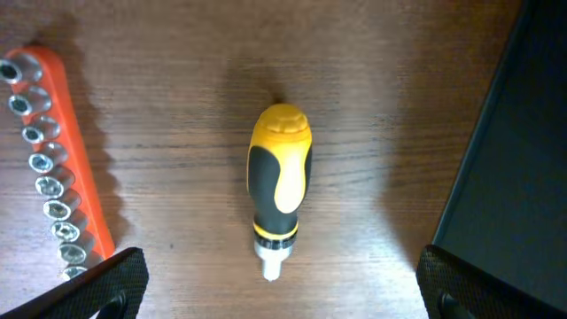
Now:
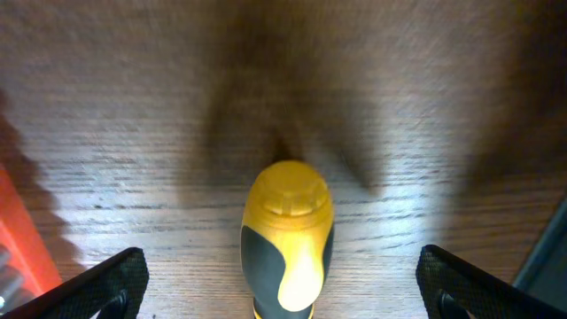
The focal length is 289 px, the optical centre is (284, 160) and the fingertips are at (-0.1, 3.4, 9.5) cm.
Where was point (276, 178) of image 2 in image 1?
[274, 111]
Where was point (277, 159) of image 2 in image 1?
[274, 103]
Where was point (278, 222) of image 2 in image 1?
[276, 137]
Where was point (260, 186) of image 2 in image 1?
[264, 117]
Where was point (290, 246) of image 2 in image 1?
[283, 154]
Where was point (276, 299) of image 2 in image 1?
[273, 200]
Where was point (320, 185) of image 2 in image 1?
[303, 117]
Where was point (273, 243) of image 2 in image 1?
[272, 152]
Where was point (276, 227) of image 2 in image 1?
[275, 140]
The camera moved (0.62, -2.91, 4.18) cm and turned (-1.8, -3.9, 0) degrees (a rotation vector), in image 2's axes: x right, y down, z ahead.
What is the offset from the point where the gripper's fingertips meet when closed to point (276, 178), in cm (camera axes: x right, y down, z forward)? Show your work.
In image 1: (274, 111)
Lens distortion: small
Corrected for the turn = (274, 111) rotated by (1.8, 3.9, 0) degrees = (294, 102)
Shift in y = 102 - 178 = -76 px
Pixels from centre = 102 - 160 = -58 px
Depth = (focal length * move down - pixels from centre * move ahead) / shift = (289 * (-2.91) - (-58) * 4.18) / (-76) = (-840.99 - (-242.44)) / (-76) = -598.55 / (-76) = 7.9 cm
Right of the camera = (x - centre x) * depth / focal length = (276 - 284) * 7.9 / 289 = -0.2 cm
Down from the camera = (y - centre y) * depth / focal length = (178 - 160) * 7.9 / 289 = 0.5 cm
Offset = (right, down, depth) - fingertips = (-0.2, 0.5, 7.9) - (-0.1, 3.4, 9.5) = (-0.1, -2.9, -1.6) cm
Would closing now pinch that exact spot? no
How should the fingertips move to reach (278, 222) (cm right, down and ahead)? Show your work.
In image 1: (276, 137)
Lens distortion: small
Corrected for the turn = (276, 137) rotated by (1.8, 3.9, 0) degrees = (296, 128)
Shift in y = 128 - 222 = -94 px
Pixels from centre = 128 - 160 = -32 px
Depth = (focal length * move down - pixels from centre * move ahead) / shift = (289 * (-2.91) - (-32) * 4.18) / (-94) = (-840.99 - (-133.76)) / (-94) = -707.23 / (-94) = 7.5 cm
Right of the camera = (x - centre x) * depth / focal length = (278 - 284) * 7.5 / 289 = -0.2 cm
Down from the camera = (y - centre y) * depth / focal length = (222 - 160) * 7.5 / 289 = 1.6 cm
Offset = (right, down, depth) - fingertips = (-0.2, 1.6, 7.5) - (-0.1, 3.4, 9.5) = (-0.1, -1.8, -2.0) cm
Would closing now pinch that exact spot? no
